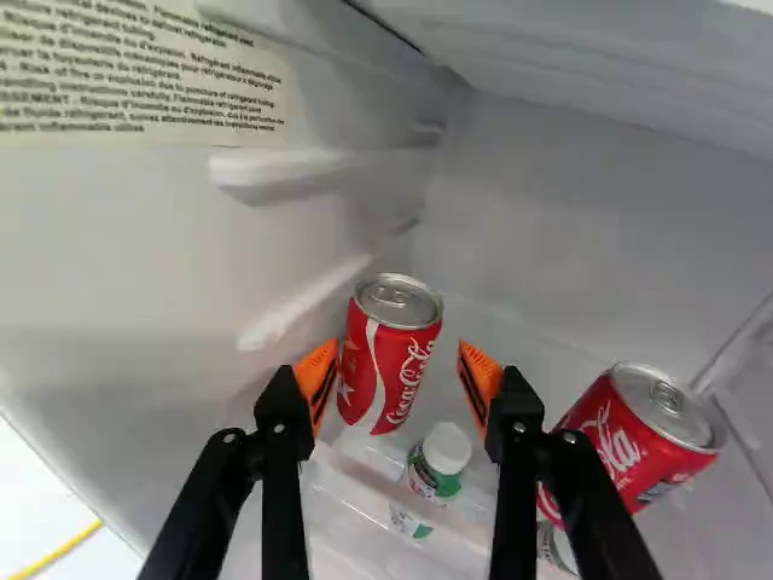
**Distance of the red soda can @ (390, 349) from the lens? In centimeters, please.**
About 15.5 cm from the camera.

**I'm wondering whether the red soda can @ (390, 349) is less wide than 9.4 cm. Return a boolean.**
true

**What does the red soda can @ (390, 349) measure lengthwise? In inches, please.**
4.2 in.

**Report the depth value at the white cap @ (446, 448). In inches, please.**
Roughly 9.5 in from the viewpoint.

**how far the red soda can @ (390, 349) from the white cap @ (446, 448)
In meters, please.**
I'd say 0.137 m.

